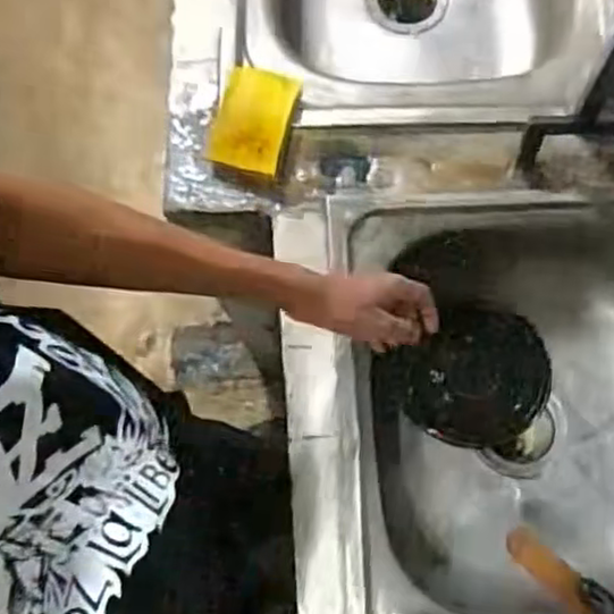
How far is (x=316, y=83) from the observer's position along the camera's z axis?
2.778ft

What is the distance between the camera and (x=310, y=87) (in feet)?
2.764

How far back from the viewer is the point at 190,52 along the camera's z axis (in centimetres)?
88.3

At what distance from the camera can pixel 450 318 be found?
80.2 centimetres

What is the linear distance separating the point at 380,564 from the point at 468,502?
150mm

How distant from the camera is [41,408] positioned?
0.359 m

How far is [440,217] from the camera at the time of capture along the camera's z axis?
76.6 cm

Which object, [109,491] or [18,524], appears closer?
[18,524]

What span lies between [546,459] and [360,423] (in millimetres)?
231

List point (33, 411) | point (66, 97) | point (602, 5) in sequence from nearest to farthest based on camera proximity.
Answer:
point (33, 411)
point (602, 5)
point (66, 97)

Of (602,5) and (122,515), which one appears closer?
(122,515)

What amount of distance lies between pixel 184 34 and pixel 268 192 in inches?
8.61

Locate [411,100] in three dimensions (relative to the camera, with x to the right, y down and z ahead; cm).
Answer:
(11.2, -21.9, 82.0)

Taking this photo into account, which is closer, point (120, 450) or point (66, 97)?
point (120, 450)

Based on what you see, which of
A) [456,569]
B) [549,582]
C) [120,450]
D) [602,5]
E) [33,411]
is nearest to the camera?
[33,411]

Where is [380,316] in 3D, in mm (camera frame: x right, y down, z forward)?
(62, 8, 636)

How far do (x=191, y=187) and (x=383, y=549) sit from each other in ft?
1.357

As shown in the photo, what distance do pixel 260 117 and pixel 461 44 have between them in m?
0.380

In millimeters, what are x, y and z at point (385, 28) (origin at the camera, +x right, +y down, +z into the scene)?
(105, -367, 1030)

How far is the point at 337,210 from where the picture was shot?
76.8 centimetres

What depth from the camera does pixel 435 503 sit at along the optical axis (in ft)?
2.560

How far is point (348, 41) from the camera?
3.435ft

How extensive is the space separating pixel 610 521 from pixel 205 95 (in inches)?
24.55
